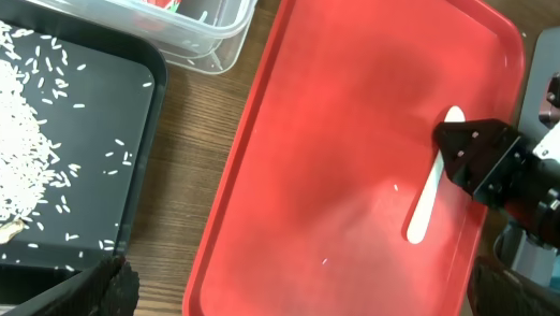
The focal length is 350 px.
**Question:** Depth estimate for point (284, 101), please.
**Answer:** 314 mm

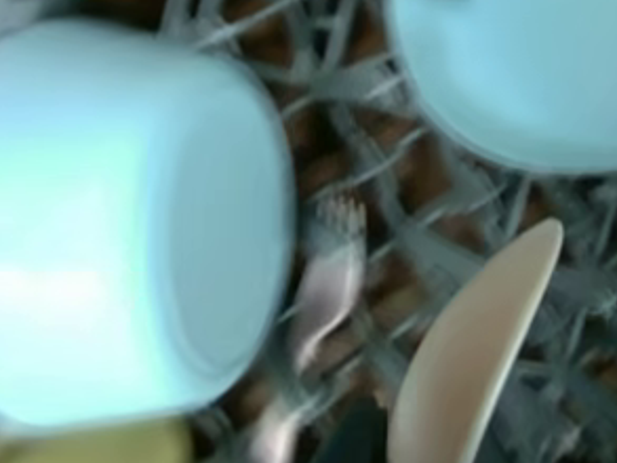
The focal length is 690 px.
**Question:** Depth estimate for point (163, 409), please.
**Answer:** 187 mm

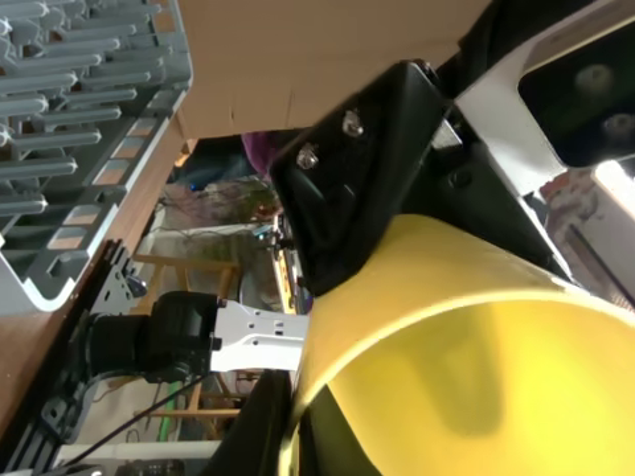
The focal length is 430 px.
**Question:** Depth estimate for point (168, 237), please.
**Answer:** 2323 mm

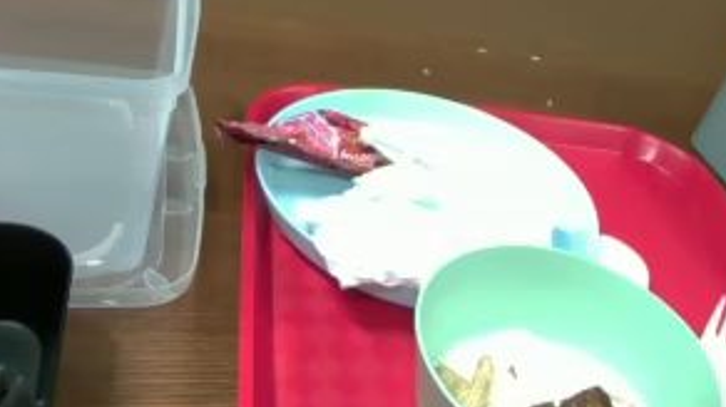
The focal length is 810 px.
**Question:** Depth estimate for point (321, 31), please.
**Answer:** 606 mm

